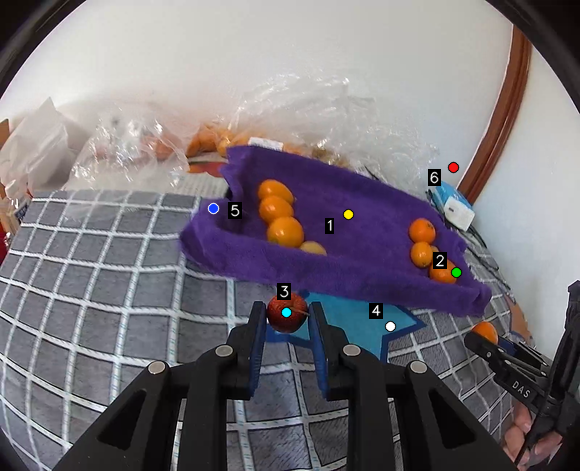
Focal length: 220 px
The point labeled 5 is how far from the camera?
Around 17.5 cm.
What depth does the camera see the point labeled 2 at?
Roughly 22.1 cm from the viewpoint.
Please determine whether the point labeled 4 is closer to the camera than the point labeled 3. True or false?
false
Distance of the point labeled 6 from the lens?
Close to 49.6 cm.
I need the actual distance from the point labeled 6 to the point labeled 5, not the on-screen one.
68.1 cm
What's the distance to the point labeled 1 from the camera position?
Close to 28.9 cm.
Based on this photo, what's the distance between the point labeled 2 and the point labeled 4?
It comes to 12.9 cm.
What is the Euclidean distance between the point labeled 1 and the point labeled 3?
About 21.0 cm apart.
